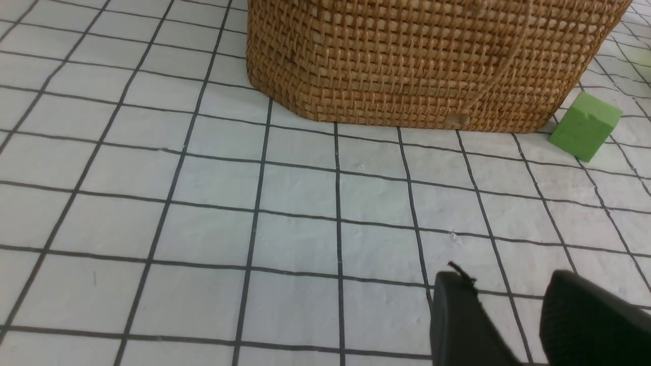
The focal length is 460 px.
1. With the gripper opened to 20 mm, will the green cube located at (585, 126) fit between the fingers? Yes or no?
No.
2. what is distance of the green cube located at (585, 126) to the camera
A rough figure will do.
338 mm.
